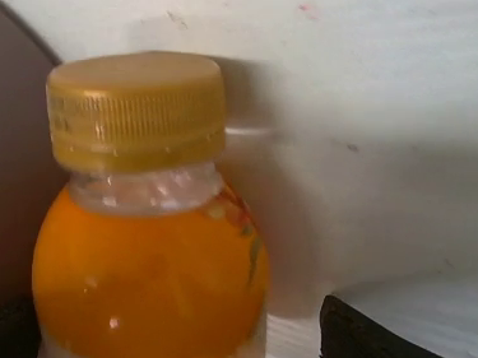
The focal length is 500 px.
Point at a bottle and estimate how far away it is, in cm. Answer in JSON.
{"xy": [152, 272], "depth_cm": 10.9}
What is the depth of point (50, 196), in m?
0.15
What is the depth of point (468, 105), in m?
0.09
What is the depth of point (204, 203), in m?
0.11
